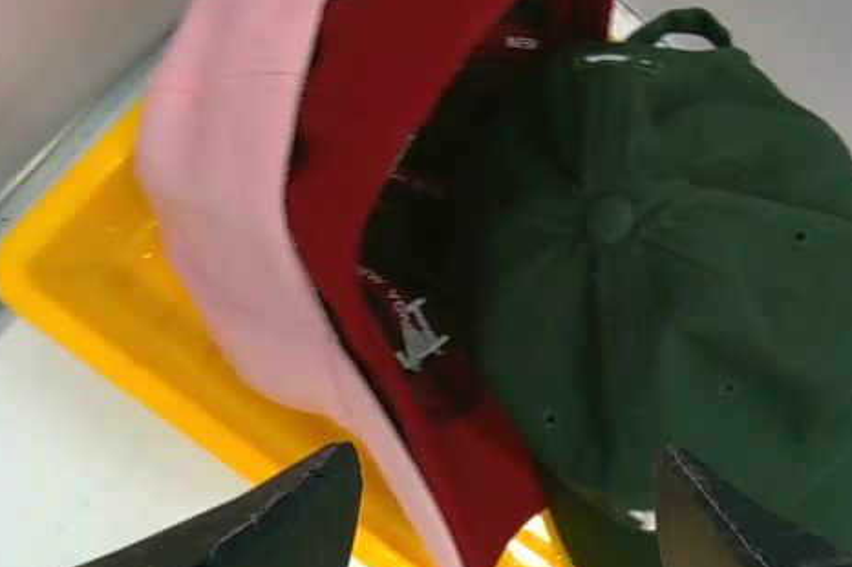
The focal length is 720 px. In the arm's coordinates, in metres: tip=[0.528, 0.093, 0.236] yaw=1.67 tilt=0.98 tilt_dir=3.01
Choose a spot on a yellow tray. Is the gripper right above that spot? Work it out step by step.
Yellow tray: pixel (81, 269)
Where the gripper would land: (421, 448)
Offset right in the picture ≈ -0.126 m
Offset up in the picture ≈ 0.070 m
Picture right, in the arm's axes = (cos(yaw), sin(yaw)) = (cos(1.67), sin(1.67)) = (-0.099, 0.995)
Picture up, in the arm's axes = (-sin(yaw), cos(yaw)) = (-0.995, -0.099)
Move = offset right * picture right + offset up * picture up = -0.126 * (-0.099, 0.995) + 0.070 * (-0.995, -0.099) = (-0.057, -0.132) m
Goal = tip + move = (0.528, 0.093) + (-0.057, -0.132) = (0.471, -0.039) m
Length of the move = sqrt((-0.057)^2 + (-0.132)^2) = 0.144 m
Lined up (within 0.02 m)? 0.144 >= 0.02, so no
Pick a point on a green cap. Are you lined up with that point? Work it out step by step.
Green cap: pixel (675, 269)
Where the gripper would land: (421, 448)
Offset right in the picture ≈ 0.077 m
Offset up in the picture ≈ 0.060 m
Picture right, in the arm's axes = (cos(yaw), sin(yaw)) = (cos(1.67), sin(1.67)) = (-0.099, 0.995)
Picture up, in the arm's axes = (-sin(yaw), cos(yaw)) = (-0.995, -0.099)
Move = offset right * picture right + offset up * picture up = 0.077 * (-0.099, 0.995) + 0.060 * (-0.995, -0.099) = (-0.067, 0.071) m
Goal = tip + move = (0.528, 0.093) + (-0.067, 0.071) = (0.461, 0.164) m
Length of the move = sqrt((-0.067)^2 + 0.071^2) = 0.098 m
Lined up (within 0.02 m)? 0.098 >= 0.02, so no
